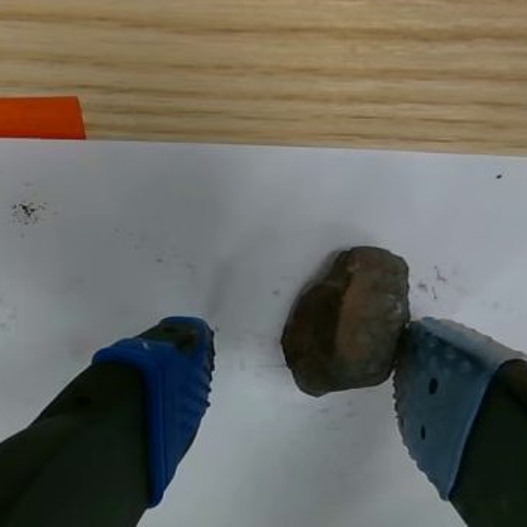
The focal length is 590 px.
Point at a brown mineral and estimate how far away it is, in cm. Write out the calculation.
Pixel: (349, 322)
Edges: (321, 395), (372, 246)
Apparent size = √((372 − 321)² + (395 − 246)²) = 157 px
True size ≈ 3.2 cm
Depth = focal length × true size / apparent size = 590 × 3.2 / 157 = 12.0 cm
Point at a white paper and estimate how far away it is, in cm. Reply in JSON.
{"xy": [129, 218], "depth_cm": 10.9}
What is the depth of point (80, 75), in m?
0.097
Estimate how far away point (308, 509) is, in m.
0.148
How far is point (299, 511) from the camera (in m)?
0.148
